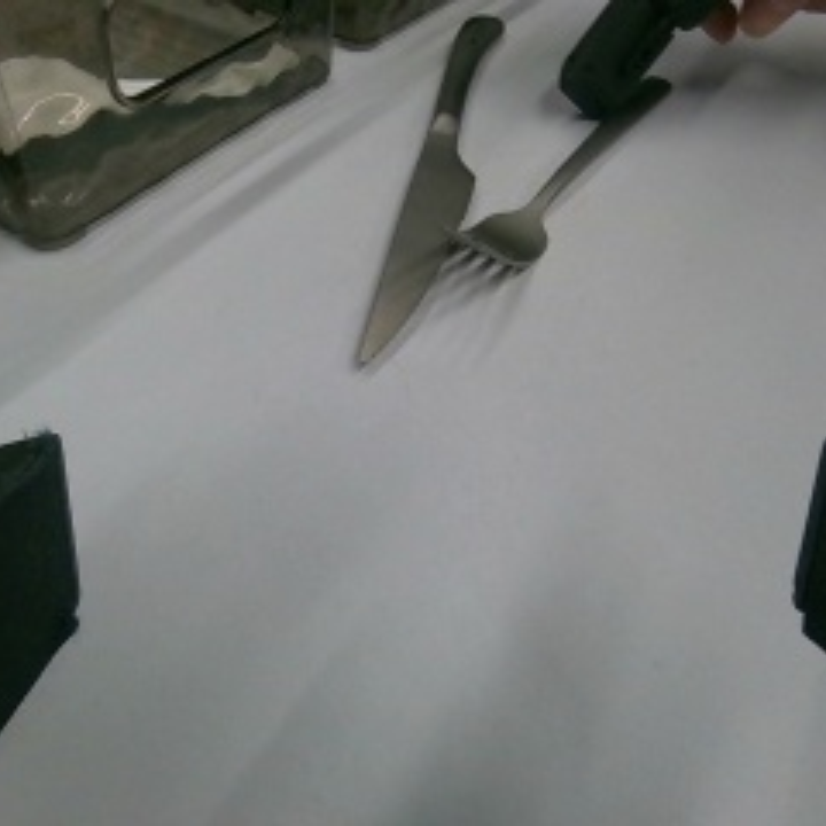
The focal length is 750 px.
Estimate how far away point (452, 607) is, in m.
0.157
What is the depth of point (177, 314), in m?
0.208
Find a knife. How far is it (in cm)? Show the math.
Position in the image: (442, 184)
Edge pixels: (412, 186), (467, 204)
Apparent size = sqrt((467 - 412)^2 + (204 - 186)^2) = 58 px
Actual size ≈ 2.0 cm
Distance from the camera = focal length * actual size / apparent size = 750 * 2.0 / 58 = 25.9 cm
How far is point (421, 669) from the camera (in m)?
0.148
